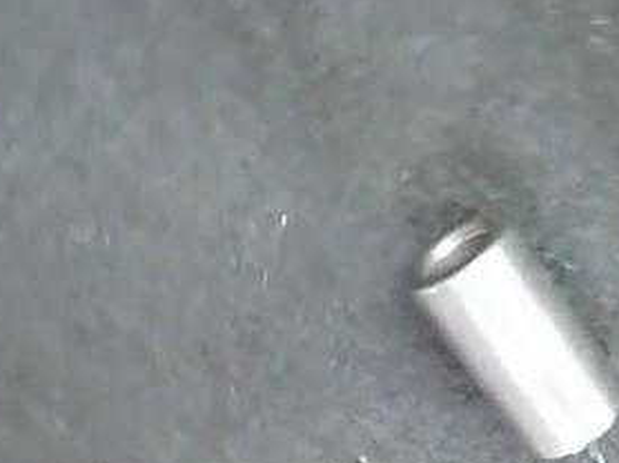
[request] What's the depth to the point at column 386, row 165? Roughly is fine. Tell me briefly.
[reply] About 15 centimeters from the camera.
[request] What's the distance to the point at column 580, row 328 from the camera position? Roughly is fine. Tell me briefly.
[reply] Its depth is about 16 centimeters.
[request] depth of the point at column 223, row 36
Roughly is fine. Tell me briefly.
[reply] About 15 centimeters from the camera.
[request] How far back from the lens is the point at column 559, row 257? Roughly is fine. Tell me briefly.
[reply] Around 15 centimeters.
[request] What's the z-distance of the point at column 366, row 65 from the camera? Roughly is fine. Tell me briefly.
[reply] 15 centimeters.
